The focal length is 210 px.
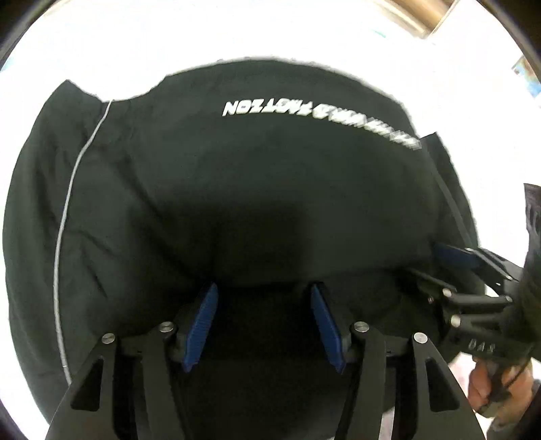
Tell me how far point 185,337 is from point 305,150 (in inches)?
5.07

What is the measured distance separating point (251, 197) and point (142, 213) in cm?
7.7

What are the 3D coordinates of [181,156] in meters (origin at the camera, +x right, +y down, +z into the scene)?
(-0.061, -0.051, 0.129)

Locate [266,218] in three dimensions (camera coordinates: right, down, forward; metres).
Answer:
(-0.002, -0.007, 0.126)

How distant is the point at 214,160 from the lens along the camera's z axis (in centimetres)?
12.8

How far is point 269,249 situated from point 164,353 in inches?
3.28

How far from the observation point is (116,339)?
0.060 meters

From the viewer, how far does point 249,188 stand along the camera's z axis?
12.7 centimetres

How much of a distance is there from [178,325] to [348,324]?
73 mm

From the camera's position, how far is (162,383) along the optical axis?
4.5 centimetres

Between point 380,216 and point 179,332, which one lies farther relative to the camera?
point 380,216

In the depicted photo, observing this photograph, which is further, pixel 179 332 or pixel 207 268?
pixel 207 268

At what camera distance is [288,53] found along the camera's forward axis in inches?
10.85

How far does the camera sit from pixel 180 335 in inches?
2.75

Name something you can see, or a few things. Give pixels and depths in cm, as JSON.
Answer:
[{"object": "large black garment", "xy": [236, 189], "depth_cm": 12.7}]

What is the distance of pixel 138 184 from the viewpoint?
12.8cm

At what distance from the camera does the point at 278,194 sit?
0.421 feet
